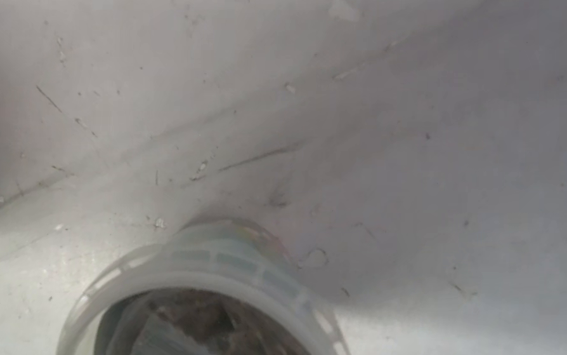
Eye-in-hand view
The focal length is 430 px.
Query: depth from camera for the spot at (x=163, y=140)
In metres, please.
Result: 0.142 m
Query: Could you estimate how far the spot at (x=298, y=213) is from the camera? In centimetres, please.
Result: 14.8 cm
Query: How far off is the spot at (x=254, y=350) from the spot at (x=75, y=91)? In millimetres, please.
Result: 103 mm
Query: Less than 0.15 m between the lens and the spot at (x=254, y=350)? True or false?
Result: true
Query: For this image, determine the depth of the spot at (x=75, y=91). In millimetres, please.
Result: 138 mm
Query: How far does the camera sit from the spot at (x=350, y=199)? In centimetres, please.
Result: 14.7 cm
